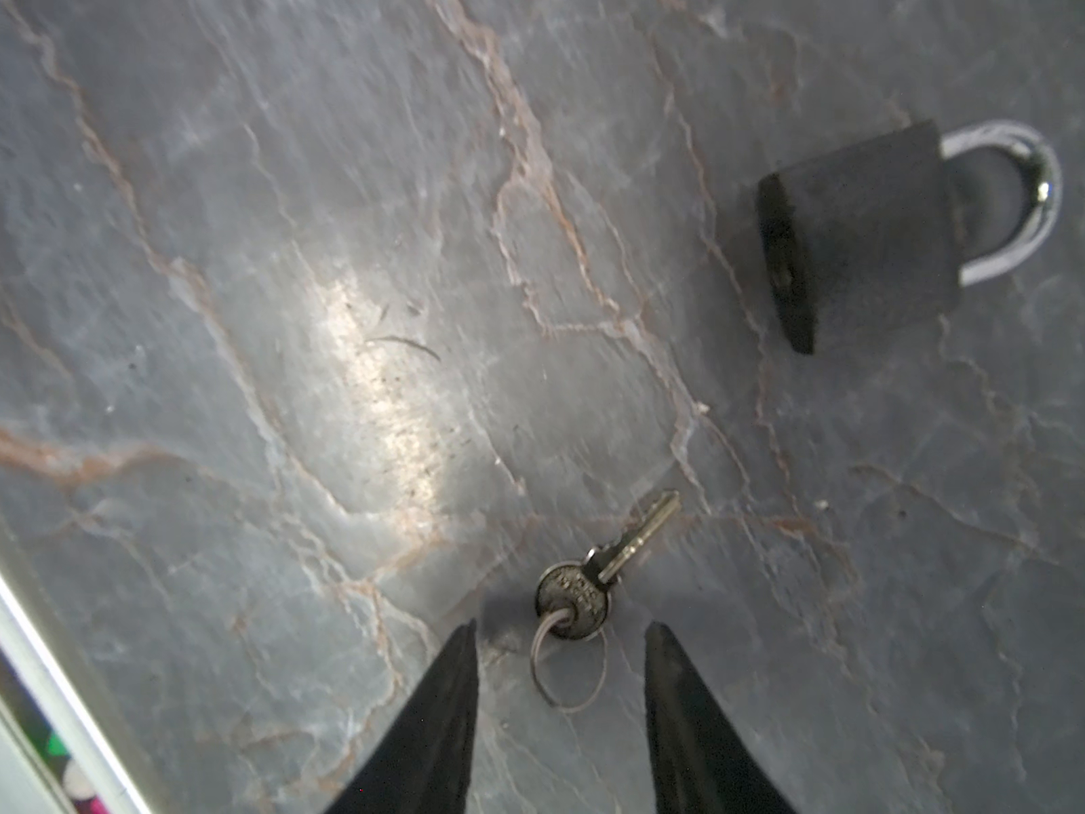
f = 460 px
Sweeping your eyes left to right across the picture, which one do you see second, the padlock or the key @ (573, 583)? Answer: the padlock
For a person standing opposite the camera and facing it, which side of the key @ (573, 583) is the padlock on from their point of view, right or left? Answer: left
Sorting by position in the frame with the highest in the image listed first, which of the key @ (573, 583) or the padlock comes first? Answer: the padlock
With y measured upward from the image's bottom edge, which of the padlock or the key @ (573, 583) comes first when sorting by y ascending? Answer: the key
